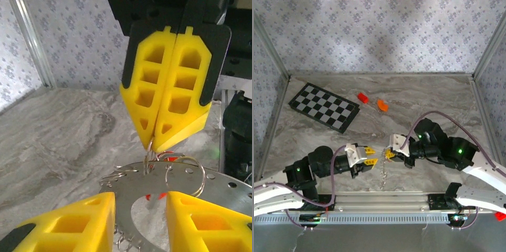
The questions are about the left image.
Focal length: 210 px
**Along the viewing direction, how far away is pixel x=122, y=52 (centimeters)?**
75.0 centimeters.

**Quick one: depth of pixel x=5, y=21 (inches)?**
29.4 inches from the camera.

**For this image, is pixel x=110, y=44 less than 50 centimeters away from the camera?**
No

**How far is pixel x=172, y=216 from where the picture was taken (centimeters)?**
7.7 centimeters from the camera.

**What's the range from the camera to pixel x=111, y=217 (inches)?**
It's 3.3 inches away.

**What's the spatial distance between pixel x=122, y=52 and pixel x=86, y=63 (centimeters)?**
My estimate is 16.7 centimeters.

